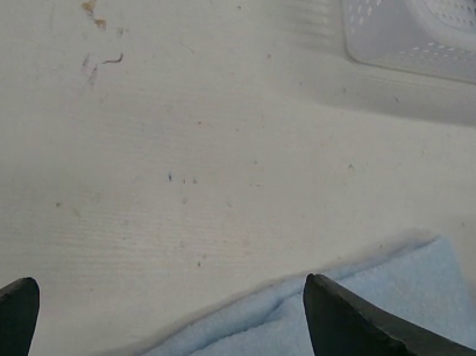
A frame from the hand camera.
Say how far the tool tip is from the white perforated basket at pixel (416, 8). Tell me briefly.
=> That's about 0.251 meters.
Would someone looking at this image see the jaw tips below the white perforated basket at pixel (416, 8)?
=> Yes.
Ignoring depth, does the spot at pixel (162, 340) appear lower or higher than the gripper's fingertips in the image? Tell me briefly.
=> The spot at pixel (162, 340) is lower in the image.
